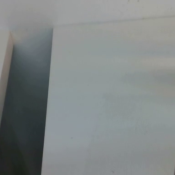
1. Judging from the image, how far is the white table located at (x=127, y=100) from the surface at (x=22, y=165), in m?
0.515 m
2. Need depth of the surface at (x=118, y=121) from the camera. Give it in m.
0.335 m
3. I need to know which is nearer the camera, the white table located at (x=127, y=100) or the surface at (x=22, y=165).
the white table located at (x=127, y=100)
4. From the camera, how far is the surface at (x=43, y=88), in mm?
625 mm
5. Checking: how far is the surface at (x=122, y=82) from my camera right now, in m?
0.396 m
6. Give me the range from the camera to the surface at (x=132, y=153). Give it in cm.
29.6 cm
